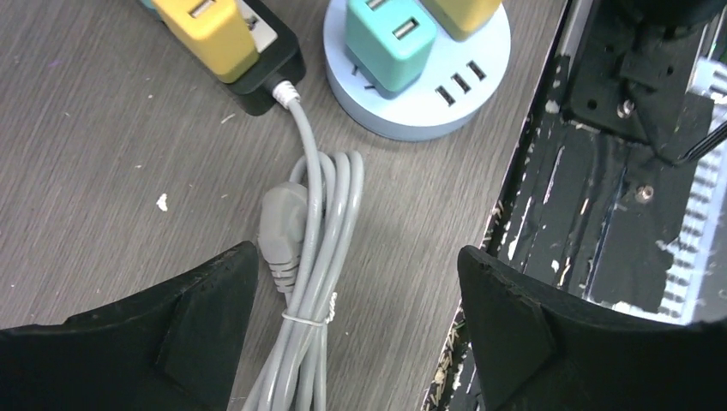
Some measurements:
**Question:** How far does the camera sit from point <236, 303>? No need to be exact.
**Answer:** The depth is 12 centimeters.

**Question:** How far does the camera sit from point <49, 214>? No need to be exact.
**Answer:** The depth is 22 centimeters.

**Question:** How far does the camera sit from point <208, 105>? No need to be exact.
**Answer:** The depth is 23 centimeters.

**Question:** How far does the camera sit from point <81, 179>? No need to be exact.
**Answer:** The depth is 22 centimeters.

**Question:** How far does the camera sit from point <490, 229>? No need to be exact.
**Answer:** The depth is 23 centimeters.

